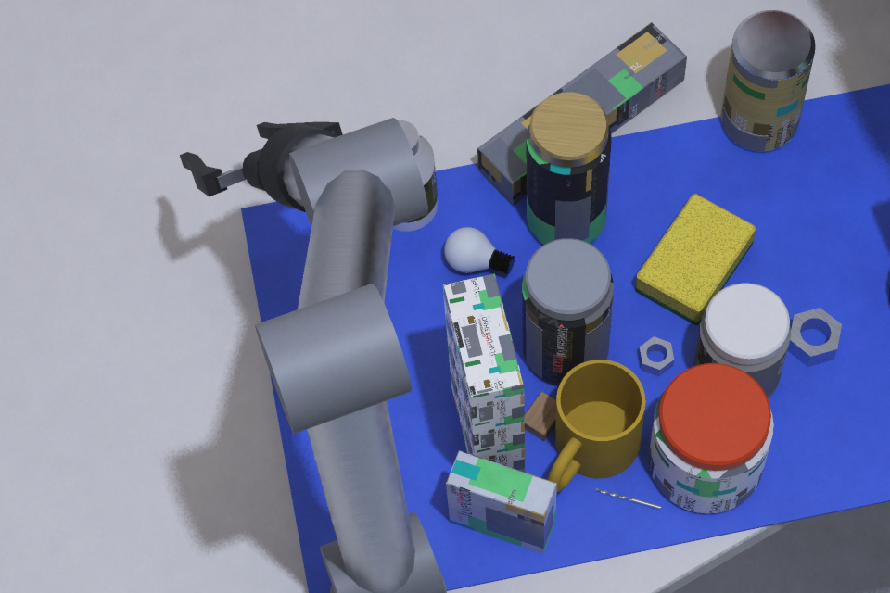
> Tell me the distance from the viewpoint to the spot at column 676, row 251.
1.68 m.
> Report the depth value at the spot at column 390, row 456.
1.31 m.
> Say the depth of the bulb at column 475, row 252.
1.68 m.
> Tell me how far into the scene the nut at column 818, row 323 sits, measured from the camera.
1.66 m.
> Distance between the bulb at column 475, row 252 and the jar at column 567, row 169 please
0.13 m.
> I'd like the distance from the camera to the spot at column 694, row 454.
1.52 m.
